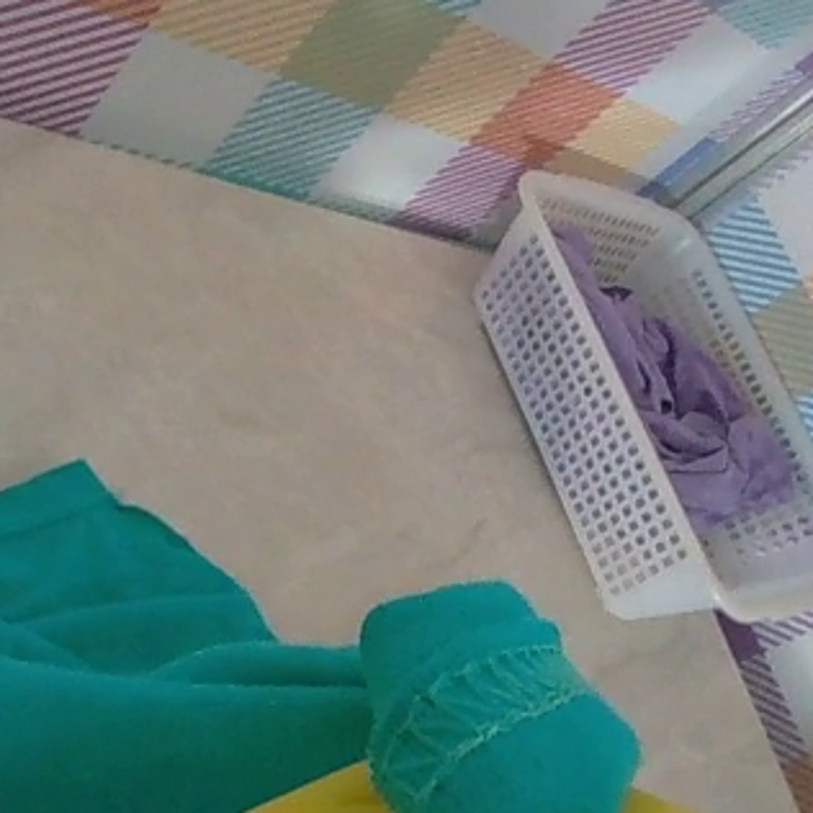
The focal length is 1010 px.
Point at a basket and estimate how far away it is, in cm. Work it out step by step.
Location: (788, 559)
Endpoints: (559, 176), (751, 618)
Size in the image = √((751 - 559)² + (618 - 176)²) = 482 px
Real size ≈ 34.9 cm
Depth = focal length × real size / size in the image = 1010 × 34.9 / 482 = 73.1 cm
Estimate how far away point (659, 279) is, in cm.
90.0
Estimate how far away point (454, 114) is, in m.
0.711
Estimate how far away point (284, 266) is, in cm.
65.8
